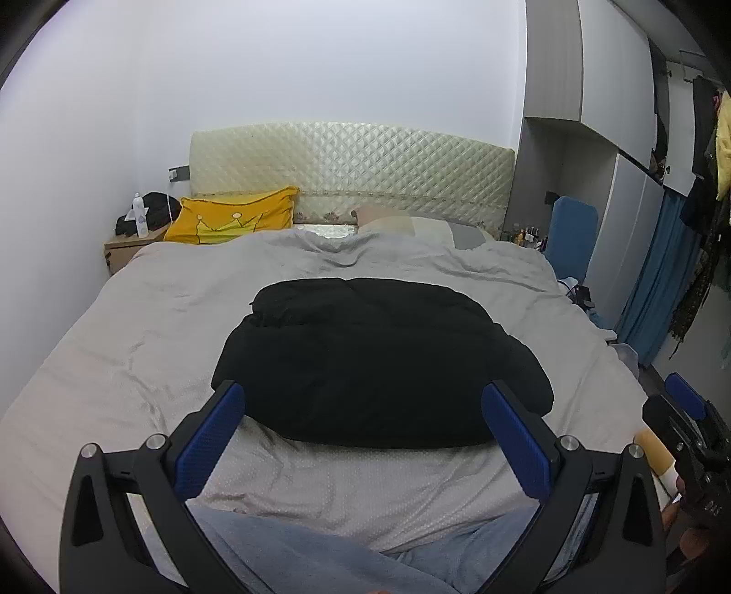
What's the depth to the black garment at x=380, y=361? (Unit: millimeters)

I'd estimate 377 mm.

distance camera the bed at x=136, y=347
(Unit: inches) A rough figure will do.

About 19 in from the camera.

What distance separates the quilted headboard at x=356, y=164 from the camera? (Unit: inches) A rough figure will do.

Depth: 49 in.

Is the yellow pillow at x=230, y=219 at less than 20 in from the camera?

No.

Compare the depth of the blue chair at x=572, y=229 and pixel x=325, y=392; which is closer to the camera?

It looks like pixel x=325, y=392 is nearer.

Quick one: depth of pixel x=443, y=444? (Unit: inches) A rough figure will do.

15 in from the camera.

